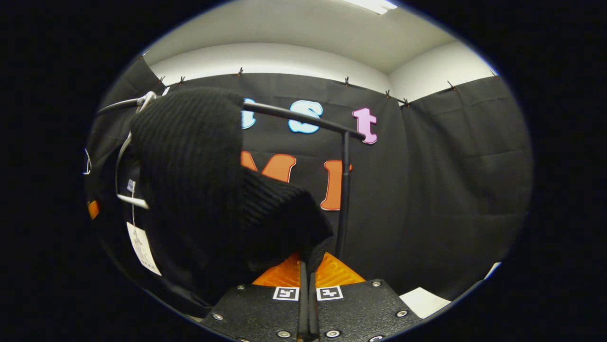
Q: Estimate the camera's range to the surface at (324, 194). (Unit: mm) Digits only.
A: 863
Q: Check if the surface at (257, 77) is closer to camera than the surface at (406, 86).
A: yep
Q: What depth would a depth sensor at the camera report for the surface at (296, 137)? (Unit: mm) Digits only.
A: 875
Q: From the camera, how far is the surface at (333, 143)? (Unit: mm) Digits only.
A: 910
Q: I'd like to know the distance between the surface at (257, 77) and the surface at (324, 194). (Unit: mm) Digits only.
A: 1095
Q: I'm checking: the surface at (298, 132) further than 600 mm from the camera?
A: yep
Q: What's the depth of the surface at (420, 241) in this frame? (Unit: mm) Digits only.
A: 754
